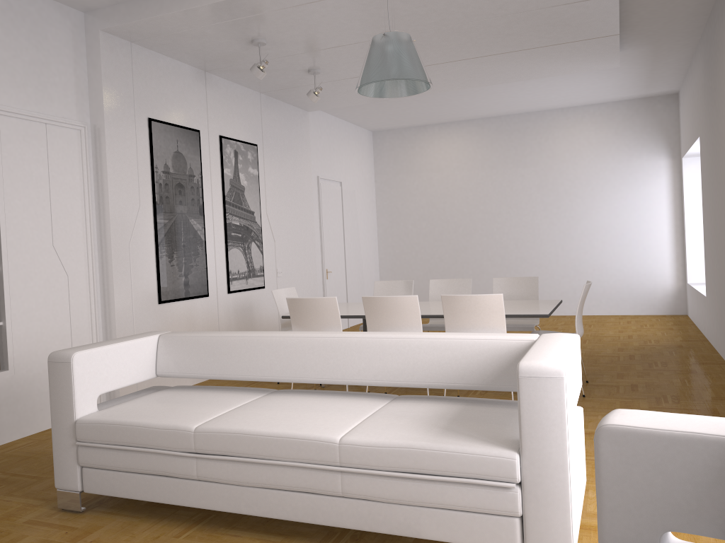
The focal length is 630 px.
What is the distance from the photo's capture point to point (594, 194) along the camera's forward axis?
10.4m

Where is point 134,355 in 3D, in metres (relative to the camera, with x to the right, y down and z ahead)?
(-1.32, 0.56, 3.65)

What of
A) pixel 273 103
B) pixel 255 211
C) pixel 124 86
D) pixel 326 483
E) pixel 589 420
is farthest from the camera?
pixel 273 103

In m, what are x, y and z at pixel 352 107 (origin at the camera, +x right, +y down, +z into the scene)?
(-0.16, -2.34, 9.74)

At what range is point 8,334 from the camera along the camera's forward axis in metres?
4.71

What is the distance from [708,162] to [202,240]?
5560 mm

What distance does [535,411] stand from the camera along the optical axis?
2349mm

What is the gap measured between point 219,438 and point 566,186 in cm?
894

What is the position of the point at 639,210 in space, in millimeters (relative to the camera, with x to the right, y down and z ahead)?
(4483, -778, 10152)

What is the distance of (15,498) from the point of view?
3540 mm

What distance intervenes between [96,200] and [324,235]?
15.0ft

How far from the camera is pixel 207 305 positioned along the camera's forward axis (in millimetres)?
6703

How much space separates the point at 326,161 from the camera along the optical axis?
994 cm

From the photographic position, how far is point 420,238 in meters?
11.6

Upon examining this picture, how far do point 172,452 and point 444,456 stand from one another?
1.34 m

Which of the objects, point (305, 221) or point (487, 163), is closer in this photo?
point (305, 221)

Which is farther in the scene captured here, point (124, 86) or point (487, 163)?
point (487, 163)

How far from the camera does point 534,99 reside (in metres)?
9.79

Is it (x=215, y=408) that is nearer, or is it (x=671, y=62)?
(x=215, y=408)

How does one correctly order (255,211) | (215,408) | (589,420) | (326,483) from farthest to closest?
(255,211), (589,420), (215,408), (326,483)

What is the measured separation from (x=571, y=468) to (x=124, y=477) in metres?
2.15

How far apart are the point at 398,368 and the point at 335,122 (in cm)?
767

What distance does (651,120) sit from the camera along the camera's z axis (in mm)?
10034
